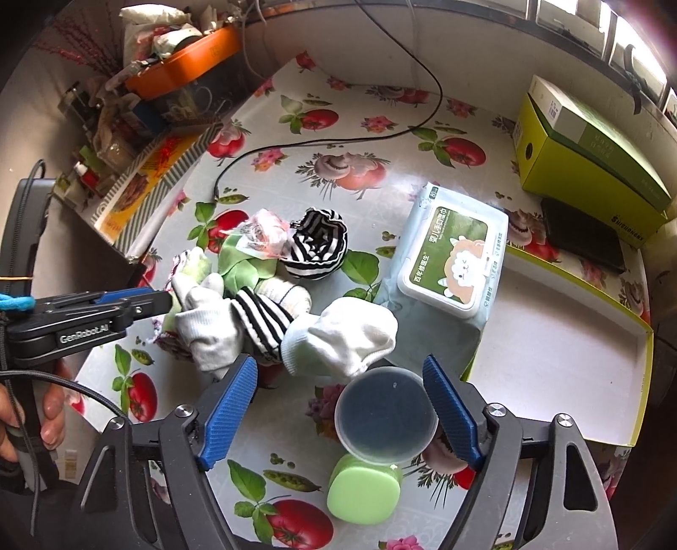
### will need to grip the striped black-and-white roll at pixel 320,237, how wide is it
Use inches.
~2.1 in

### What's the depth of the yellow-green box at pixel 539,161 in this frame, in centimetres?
~22.2 cm

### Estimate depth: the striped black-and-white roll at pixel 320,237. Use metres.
~0.252 m

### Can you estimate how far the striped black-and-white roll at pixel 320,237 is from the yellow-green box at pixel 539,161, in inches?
~11.4 in

